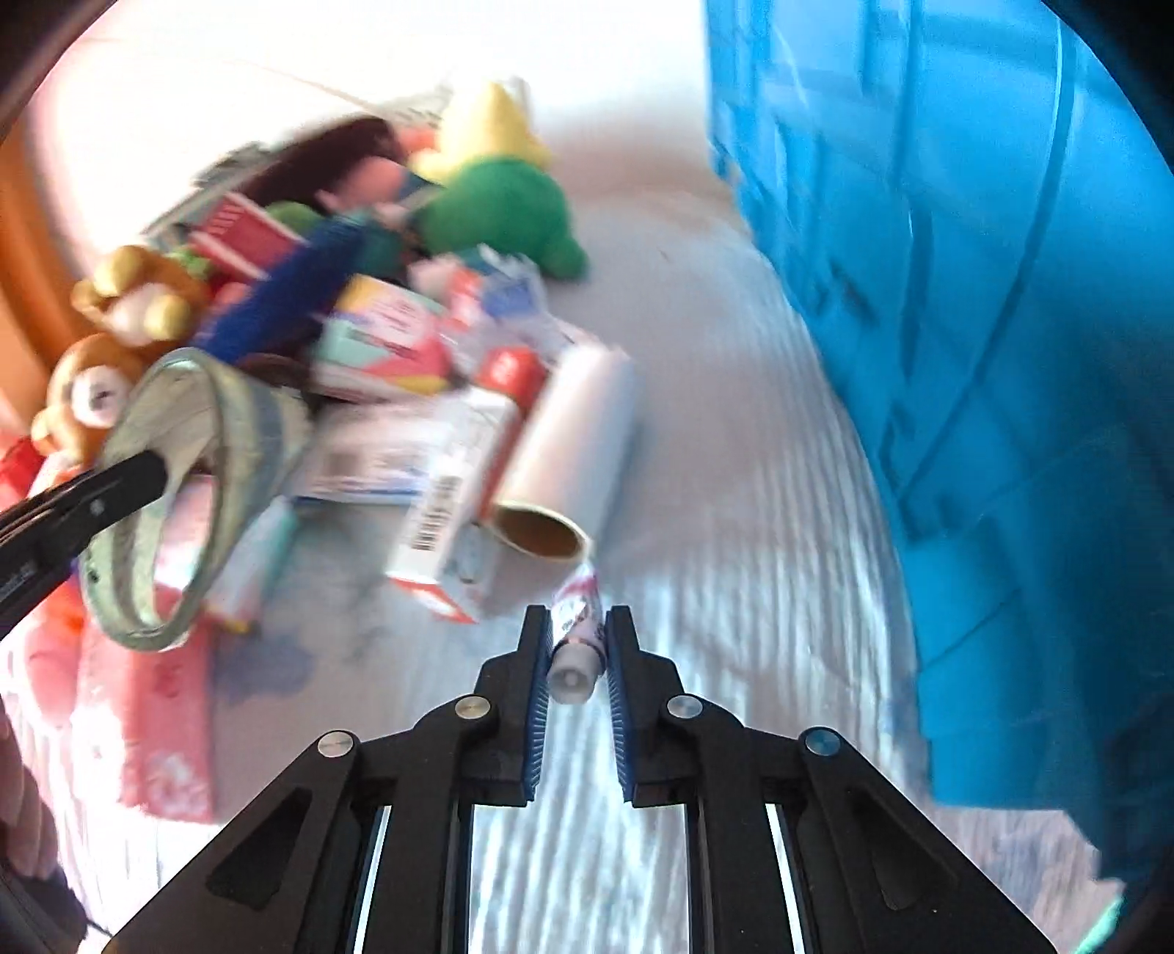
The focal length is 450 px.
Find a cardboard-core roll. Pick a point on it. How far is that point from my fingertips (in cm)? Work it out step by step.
Where the fingertips would meet: at (582, 625), depth ~ 12.9 cm
Cardboard-core roll: at (556, 492), depth ~ 18.1 cm
Forward = object depth - fingertip depth = 18.1 - 12.9 = 5.2 cm
Right of the fingertips ~ -1.0 cm
Down from the fingertips ~ -4.0 cm
Total distance = sqrt(forward**2 + right**2 + down**2) = sqrt(5.2**2 + (-1.0)**2 + (-4.0)**2) = 6.6 cm
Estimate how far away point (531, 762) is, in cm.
7.0
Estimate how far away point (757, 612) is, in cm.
18.6
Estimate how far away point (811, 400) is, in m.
0.262
